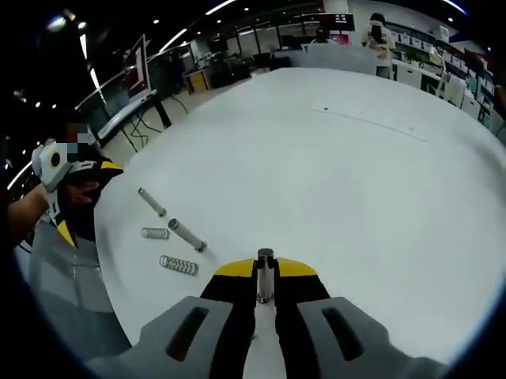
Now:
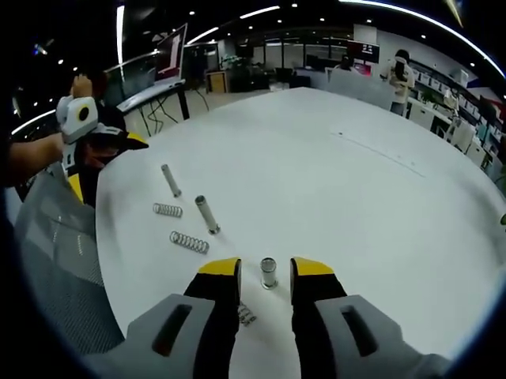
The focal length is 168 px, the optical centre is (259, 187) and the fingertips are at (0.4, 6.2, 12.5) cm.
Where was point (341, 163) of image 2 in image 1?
[331, 141]
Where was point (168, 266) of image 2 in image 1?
[164, 291]
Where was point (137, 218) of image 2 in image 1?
[131, 244]
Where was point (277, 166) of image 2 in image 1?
[260, 160]
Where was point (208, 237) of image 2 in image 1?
[196, 256]
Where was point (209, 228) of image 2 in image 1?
[194, 247]
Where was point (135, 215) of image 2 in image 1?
[129, 241]
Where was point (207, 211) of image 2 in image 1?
[185, 232]
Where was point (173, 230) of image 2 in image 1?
[162, 254]
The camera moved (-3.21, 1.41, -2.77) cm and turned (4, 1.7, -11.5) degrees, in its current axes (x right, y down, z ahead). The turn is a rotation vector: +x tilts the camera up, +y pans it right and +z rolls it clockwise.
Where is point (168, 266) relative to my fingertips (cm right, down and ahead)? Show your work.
In image 1: (164, 291)
Lens distortion: too large to triangulate
Depth by eye ~ 16.5 cm
Right of the camera ~ -11.1 cm
Down from the camera ~ 9.6 cm
Offset = (right, down, depth) - fingertips = (-11.1, 9.6, 16.5) - (0.4, 6.2, 12.5) = (-11.5, 3.4, 4.0) cm
Between the fingers? no
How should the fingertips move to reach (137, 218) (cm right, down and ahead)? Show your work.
In image 1: (131, 244)
Lens distortion: too large to triangulate
Depth by eye ~ 22.2 cm
Right of the camera ~ -20.2 cm
Down from the camera ~ 5.2 cm
Offset = (right, down, depth) - fingertips = (-20.2, 5.2, 22.2) - (0.4, 6.2, 12.5) = (-20.6, -1.0, 9.7) cm
Between the fingers? no
